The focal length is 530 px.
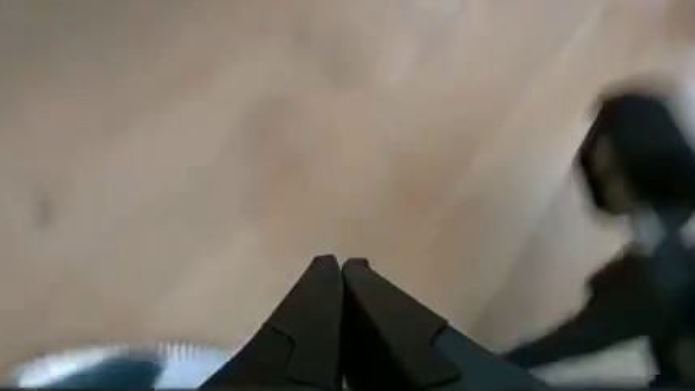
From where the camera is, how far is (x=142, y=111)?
155 mm

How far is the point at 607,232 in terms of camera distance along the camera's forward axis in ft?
0.983

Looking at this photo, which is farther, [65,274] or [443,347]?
[65,274]

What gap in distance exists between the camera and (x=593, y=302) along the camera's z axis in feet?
0.674

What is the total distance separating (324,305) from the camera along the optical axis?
8.0cm

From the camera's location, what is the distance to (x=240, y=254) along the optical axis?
0.163 metres

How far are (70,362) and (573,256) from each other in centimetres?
23.5

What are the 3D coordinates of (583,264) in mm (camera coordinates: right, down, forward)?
(117, 35, 278)

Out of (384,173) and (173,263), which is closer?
(173,263)

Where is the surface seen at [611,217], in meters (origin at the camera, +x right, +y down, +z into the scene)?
(0.106, 0.009, 0.225)

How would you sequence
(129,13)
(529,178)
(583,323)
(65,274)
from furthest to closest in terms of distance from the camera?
(529,178), (583,323), (129,13), (65,274)

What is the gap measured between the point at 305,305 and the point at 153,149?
96mm

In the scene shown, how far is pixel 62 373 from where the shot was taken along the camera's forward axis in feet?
0.409

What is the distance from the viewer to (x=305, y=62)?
201mm

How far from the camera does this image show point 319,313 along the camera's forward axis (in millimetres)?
77

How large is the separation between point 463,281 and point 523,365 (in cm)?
3.8

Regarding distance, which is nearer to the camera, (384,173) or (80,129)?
(80,129)

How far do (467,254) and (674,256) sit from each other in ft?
0.234

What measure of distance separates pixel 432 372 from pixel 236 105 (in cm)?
13.4

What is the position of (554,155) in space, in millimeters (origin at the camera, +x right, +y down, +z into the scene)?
(107, -21, 289)

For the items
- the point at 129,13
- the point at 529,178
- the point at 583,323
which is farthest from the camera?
the point at 529,178

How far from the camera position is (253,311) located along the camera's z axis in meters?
0.161
